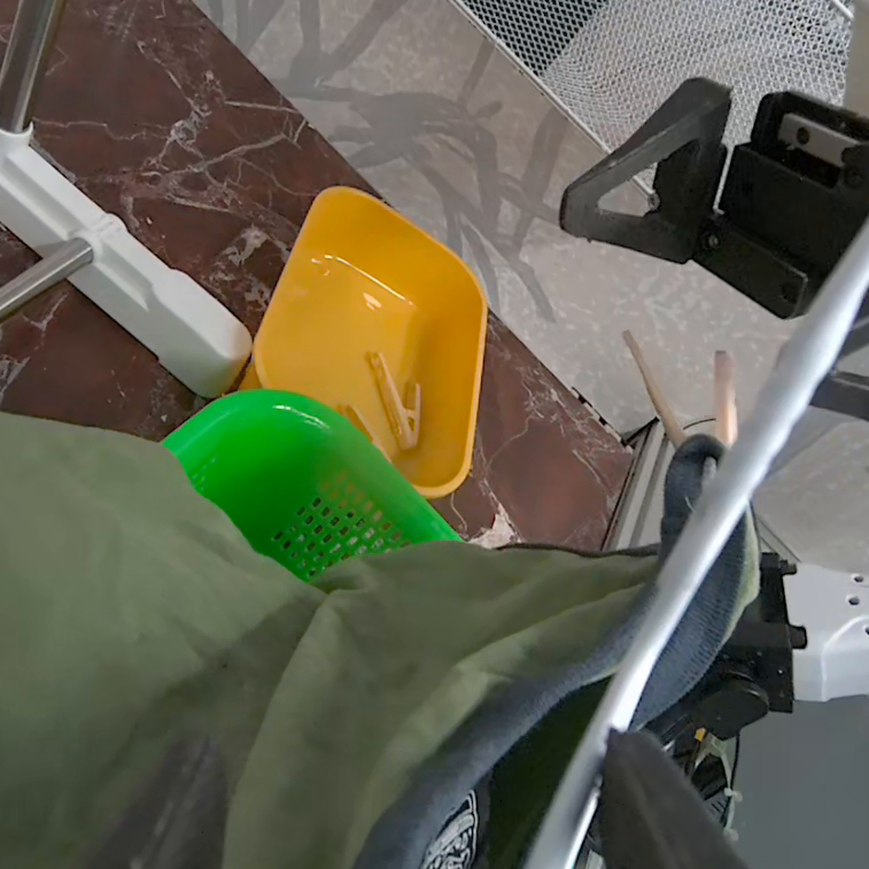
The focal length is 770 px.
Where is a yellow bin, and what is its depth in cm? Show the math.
Location: (372, 327)
Edges: (281, 275), (478, 394)
Size in the image = √((478 − 281)² + (394 − 275)²) = 230 px
True size ≈ 17.9 cm
Distance from the camera = focal length × true size ÷ size in the image = 770 × 17.9 ÷ 230 = 59.9 cm
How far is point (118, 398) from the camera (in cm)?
47.7
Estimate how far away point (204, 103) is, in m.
0.692
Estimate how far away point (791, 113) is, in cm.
28.3
